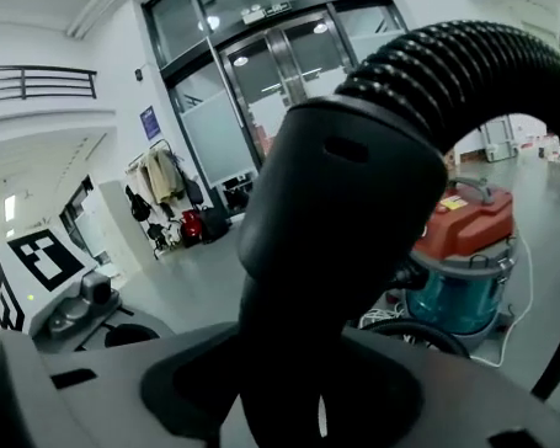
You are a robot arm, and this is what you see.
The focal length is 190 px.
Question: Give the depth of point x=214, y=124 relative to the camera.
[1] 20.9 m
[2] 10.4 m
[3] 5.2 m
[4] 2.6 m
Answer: [4] 2.6 m

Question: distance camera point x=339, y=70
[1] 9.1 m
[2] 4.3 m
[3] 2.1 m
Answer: [3] 2.1 m

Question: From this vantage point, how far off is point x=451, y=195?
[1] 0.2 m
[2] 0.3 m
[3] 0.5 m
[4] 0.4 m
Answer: [4] 0.4 m

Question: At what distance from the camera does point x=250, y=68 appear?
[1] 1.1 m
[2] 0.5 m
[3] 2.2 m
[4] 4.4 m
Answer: [3] 2.2 m

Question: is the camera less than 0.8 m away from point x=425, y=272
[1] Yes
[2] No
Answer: [1] Yes

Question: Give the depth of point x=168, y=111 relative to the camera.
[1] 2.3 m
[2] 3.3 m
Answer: [1] 2.3 m

